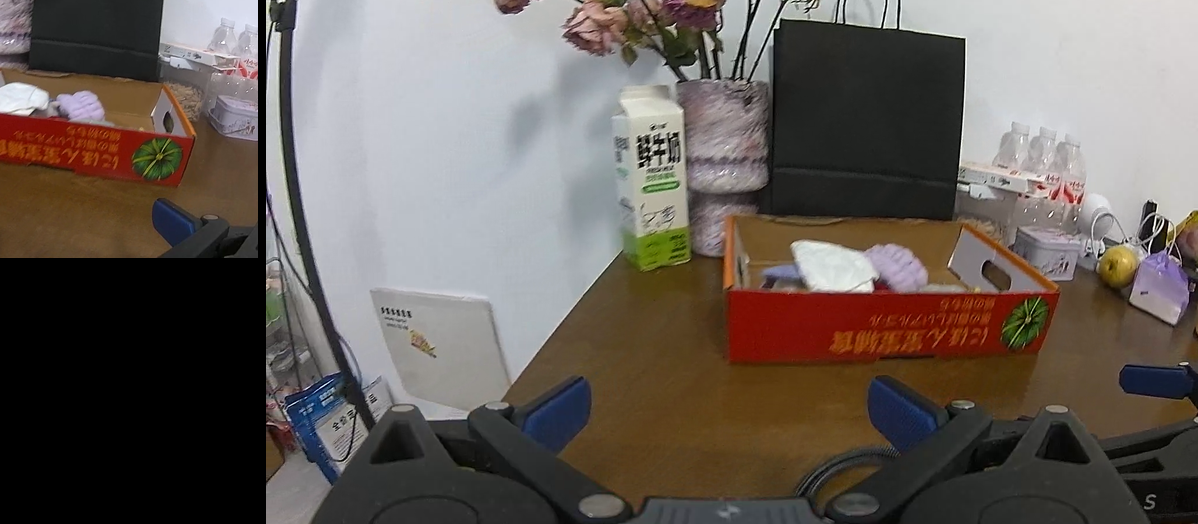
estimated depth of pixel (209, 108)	23 in.
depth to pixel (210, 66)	19 in.
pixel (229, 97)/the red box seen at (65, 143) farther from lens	Pixel (229, 97).
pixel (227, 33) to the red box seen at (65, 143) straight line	18 in.
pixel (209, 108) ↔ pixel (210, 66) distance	5 in.
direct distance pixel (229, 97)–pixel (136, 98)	8 in.
